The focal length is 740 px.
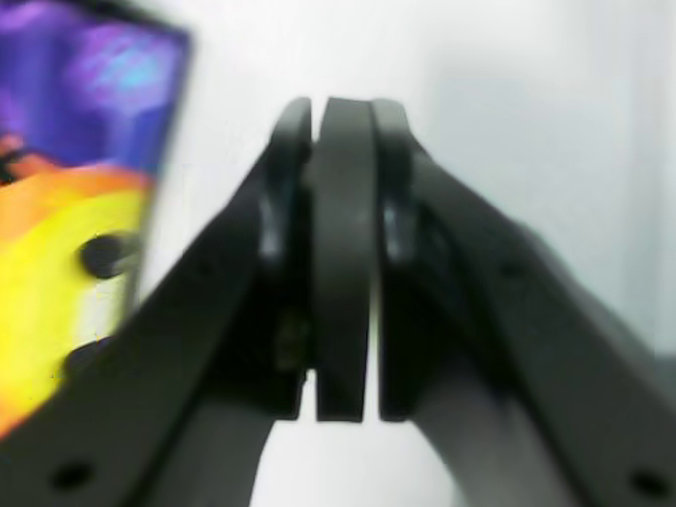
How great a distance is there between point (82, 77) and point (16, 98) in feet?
0.095

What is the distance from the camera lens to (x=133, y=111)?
25.1 cm

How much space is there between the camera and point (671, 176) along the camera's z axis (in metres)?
0.190

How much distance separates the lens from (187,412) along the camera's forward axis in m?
0.067

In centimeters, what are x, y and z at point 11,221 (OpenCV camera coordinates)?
(-11.7, -1.2, 26.7)

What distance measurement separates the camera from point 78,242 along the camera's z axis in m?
0.258

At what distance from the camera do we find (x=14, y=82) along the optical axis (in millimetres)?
264

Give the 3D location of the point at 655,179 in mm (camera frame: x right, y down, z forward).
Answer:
(84, -20, 191)

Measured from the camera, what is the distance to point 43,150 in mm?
262

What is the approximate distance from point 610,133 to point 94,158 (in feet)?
0.554

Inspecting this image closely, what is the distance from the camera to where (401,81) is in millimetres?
219

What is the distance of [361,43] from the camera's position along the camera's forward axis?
0.224m

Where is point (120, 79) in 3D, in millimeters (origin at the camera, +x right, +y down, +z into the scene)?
(-74, -60, 251)

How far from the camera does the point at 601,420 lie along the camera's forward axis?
0.064 metres
